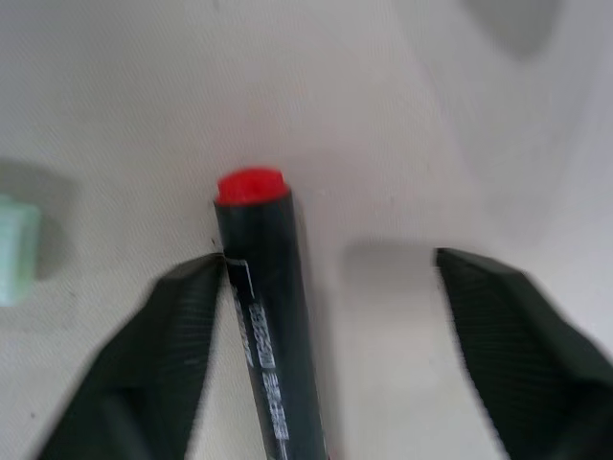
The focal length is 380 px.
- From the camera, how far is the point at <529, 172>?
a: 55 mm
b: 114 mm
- b
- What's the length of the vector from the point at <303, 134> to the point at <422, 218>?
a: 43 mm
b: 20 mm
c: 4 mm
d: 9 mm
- a
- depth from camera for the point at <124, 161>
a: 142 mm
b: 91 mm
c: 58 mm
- b
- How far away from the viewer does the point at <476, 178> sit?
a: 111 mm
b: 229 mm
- a
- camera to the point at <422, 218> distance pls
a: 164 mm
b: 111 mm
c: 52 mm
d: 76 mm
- b
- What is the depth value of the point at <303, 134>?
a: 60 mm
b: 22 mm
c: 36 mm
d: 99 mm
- d
